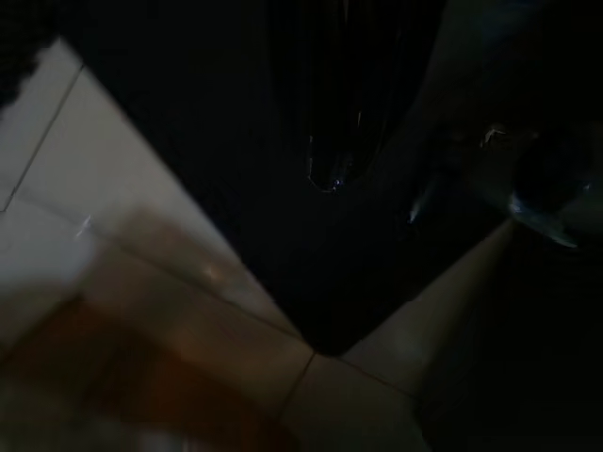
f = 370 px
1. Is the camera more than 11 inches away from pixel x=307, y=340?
yes
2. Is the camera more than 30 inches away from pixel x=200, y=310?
no
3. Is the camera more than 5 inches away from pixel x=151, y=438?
yes
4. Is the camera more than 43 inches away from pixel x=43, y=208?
no
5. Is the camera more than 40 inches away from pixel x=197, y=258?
no
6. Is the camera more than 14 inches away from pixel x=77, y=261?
yes
